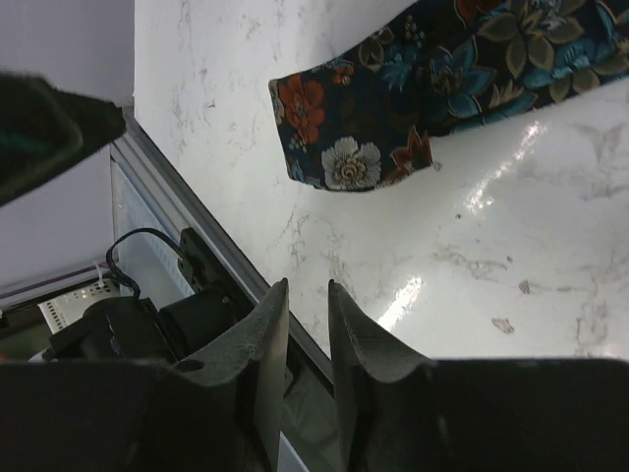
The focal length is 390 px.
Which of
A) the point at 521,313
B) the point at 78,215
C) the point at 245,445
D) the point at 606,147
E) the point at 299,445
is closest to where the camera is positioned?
the point at 245,445

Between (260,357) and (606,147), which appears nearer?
(260,357)

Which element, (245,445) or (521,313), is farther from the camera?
(521,313)

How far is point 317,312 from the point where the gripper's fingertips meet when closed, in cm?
15.7

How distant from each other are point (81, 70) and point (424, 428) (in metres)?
0.54

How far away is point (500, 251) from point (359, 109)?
0.315 feet

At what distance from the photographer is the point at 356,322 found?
0.10 meters

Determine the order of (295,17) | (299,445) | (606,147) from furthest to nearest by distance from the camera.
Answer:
(299,445) → (295,17) → (606,147)

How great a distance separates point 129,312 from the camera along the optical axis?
31.6 cm

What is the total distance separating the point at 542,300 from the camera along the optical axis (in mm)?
174

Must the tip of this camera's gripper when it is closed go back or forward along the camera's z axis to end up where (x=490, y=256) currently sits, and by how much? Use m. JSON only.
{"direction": "forward", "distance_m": 0.036}

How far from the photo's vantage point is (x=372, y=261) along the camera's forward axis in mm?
243

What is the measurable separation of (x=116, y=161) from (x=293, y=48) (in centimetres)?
40.0

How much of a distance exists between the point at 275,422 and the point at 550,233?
139mm

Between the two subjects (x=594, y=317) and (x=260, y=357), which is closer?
(x=260, y=357)

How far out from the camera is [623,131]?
0.445 ft

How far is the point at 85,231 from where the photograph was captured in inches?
23.87

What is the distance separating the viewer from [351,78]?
146 mm

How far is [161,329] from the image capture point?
0.34m

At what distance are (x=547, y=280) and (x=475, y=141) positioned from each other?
70 mm

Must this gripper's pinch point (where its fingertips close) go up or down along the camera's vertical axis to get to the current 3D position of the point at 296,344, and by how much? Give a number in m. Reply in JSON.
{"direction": "down", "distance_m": 0.074}

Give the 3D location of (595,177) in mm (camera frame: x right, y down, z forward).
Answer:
(108, -23, 145)

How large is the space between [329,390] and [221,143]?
0.23 m

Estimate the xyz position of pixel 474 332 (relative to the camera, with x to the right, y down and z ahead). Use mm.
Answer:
(86, 51, 204)

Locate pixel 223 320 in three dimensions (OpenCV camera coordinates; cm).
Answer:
(-8.5, 7.9, 36.5)

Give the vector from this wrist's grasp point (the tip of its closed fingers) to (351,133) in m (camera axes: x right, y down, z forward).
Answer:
(0.017, -0.061, 0.000)

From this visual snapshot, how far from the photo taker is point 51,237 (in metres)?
0.57
